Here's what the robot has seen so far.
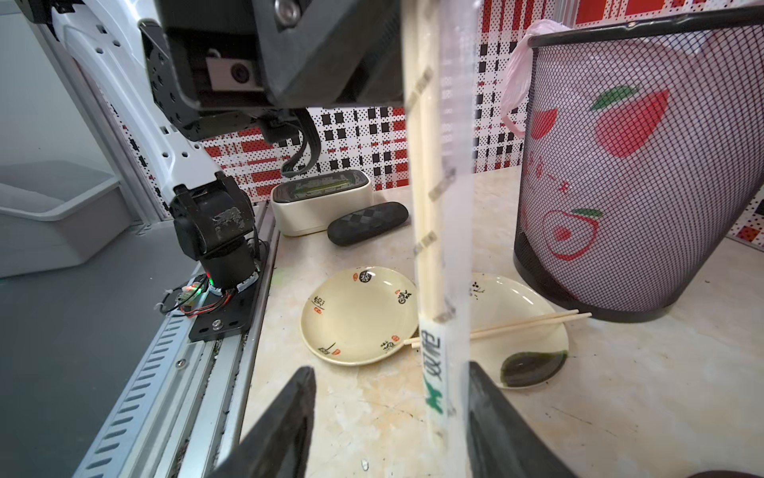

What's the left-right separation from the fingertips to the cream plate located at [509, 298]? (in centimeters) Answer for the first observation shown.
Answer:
right by 15.8
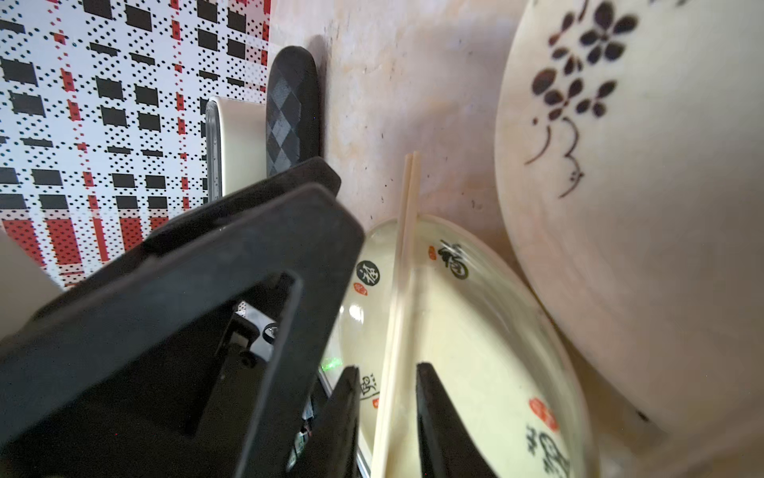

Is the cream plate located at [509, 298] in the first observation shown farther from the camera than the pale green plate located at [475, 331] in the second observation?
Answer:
yes
